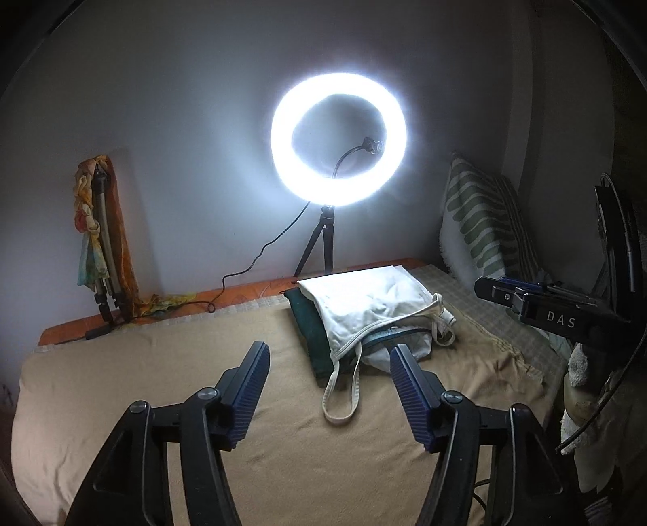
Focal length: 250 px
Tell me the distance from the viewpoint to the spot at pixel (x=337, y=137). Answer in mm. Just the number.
460
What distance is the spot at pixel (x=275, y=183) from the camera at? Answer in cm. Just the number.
49.6
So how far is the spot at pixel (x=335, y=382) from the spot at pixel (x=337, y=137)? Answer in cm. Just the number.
46.7
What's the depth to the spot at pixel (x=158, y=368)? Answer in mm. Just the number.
318
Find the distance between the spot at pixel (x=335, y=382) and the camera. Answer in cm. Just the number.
35.9
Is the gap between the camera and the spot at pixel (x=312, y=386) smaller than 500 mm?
yes
